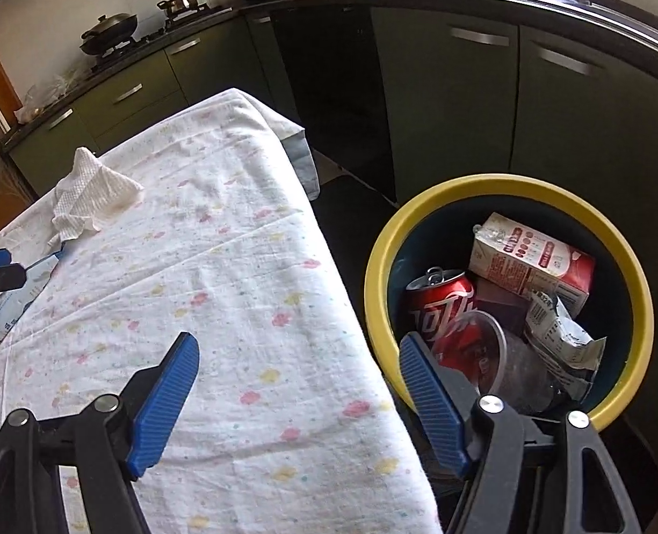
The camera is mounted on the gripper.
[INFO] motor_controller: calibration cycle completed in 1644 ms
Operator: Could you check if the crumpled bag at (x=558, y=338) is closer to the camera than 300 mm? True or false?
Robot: True
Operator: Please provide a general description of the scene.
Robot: The photograph shows a kitchen with dark green cabinets and a dark countertop that curves along the back. In the foreground, a surface is covered with a white cloth bearing small pink and yellow shapes. Beside it stands a round bin containing discarded items such as a drink can, a carton and a clear plastic cup.
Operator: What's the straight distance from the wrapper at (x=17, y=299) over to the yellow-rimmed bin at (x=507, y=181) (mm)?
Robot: About 461 mm, straight-line.
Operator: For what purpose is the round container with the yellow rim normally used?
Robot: Holding rubbish for disposal
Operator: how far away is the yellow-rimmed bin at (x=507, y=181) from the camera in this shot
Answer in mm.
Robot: About 258 mm from the camera.
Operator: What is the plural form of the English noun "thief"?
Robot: Thieves
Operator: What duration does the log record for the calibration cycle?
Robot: 1644 ms
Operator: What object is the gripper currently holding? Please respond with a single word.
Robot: Nothing
